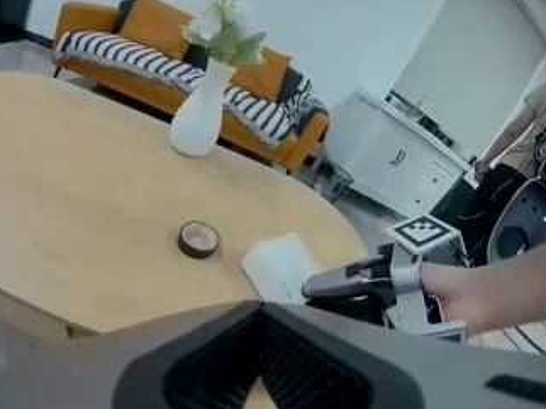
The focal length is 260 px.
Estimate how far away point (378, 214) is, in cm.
210.4
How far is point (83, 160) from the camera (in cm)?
36.8
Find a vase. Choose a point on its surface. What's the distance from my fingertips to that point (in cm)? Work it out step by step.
Where the fingertips would meet: at (275, 300), depth: about 11.0 cm
Vase: at (197, 121), depth: about 49.2 cm
Ahead = object depth - fingertip depth = 49.2 - 11.0 = 38.2 cm
Right of the fingertips: about -12.6 cm
Down from the fingertips: about -17.4 cm
Straight-line distance = sqrt(ahead^2 + right^2 + down^2) = sqrt(38.2^2 + (-12.6)^2 + (-17.4)^2) = 43.8 cm
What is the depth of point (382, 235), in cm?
181.8
